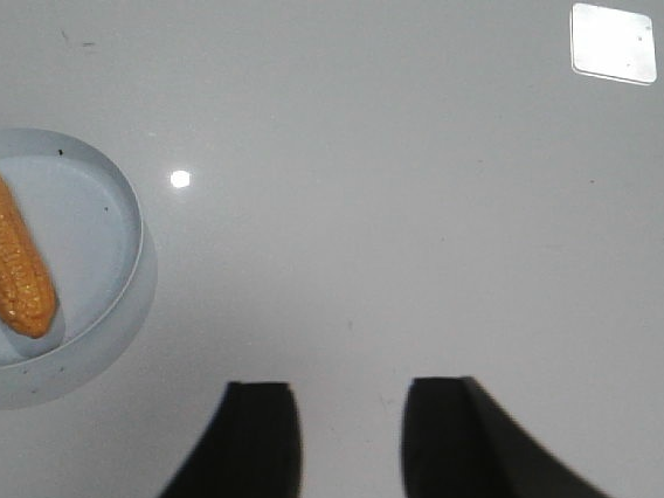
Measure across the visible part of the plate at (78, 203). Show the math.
True span ~ 19.5 cm
Edge pixels: (62, 135), (62, 394)
Span in pixels = 394 - 135 = 259 px
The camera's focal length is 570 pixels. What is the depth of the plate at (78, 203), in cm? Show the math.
Depth = focal length * true span / span in pixels = 570 * 19.5 / 259 = 42.9 cm
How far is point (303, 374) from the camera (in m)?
0.407
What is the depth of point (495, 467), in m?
0.087
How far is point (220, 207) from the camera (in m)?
0.450
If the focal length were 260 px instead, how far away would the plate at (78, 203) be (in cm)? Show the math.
Depth = focal length * true span / span in pixels = 260 * 19.5 / 259 = 19.6 cm
